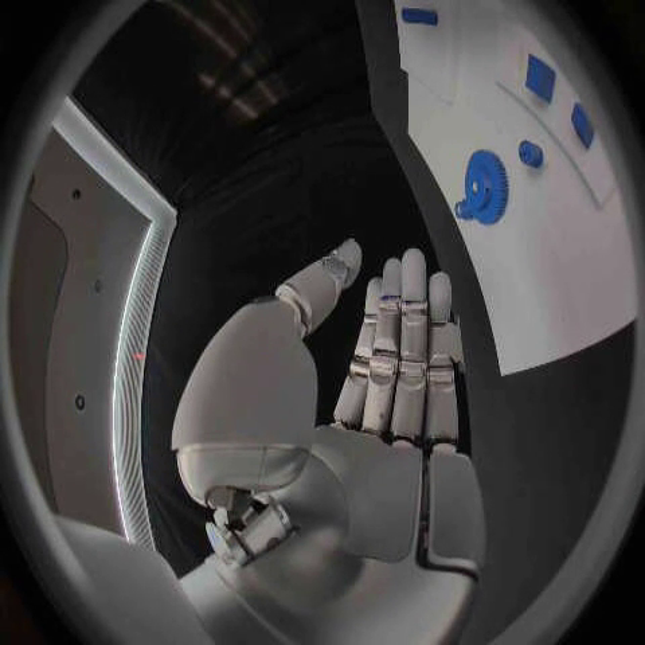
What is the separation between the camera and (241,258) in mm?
809

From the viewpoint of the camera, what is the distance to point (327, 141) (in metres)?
0.79

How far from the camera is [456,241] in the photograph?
24.2 centimetres

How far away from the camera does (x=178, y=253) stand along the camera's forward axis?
1.06m

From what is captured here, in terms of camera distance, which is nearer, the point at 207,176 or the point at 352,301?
the point at 352,301

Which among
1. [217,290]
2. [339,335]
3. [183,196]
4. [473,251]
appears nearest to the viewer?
[473,251]

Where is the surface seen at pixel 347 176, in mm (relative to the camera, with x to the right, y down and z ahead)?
(93, -512, 701)

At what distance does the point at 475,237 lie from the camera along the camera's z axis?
17.0 centimetres

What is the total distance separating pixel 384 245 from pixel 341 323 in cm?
26.1

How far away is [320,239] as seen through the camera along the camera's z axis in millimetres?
682

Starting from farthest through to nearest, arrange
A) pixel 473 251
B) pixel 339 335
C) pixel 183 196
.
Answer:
pixel 183 196
pixel 339 335
pixel 473 251

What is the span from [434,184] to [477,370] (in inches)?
10.43

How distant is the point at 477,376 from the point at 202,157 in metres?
1.66

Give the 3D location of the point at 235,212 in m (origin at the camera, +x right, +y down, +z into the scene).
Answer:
(-0.522, -0.509, 0.912)

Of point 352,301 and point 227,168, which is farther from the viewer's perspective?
point 227,168

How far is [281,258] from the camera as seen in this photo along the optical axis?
726 mm

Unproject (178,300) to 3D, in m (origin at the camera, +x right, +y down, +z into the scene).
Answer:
(-0.931, -0.113, 0.924)

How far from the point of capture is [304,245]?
70.2 centimetres

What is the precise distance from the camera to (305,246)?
27.54 inches

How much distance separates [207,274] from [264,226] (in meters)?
0.39

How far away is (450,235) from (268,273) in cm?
66.0

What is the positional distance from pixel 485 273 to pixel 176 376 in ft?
4.00
